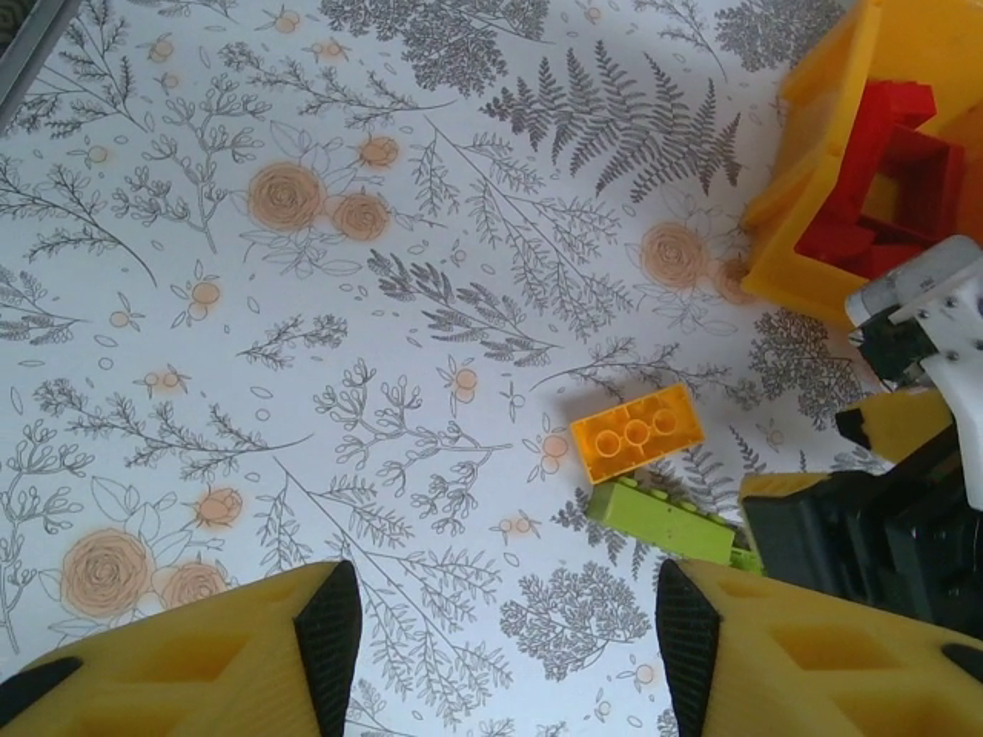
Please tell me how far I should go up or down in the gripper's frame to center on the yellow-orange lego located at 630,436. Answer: 8.9 centimeters down.
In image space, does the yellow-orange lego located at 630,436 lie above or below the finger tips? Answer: Above.
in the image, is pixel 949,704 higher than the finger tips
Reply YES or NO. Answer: NO.
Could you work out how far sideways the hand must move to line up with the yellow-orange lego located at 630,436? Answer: 6.4 centimeters to the right.
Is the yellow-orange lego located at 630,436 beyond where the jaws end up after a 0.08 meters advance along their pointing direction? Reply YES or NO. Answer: YES.
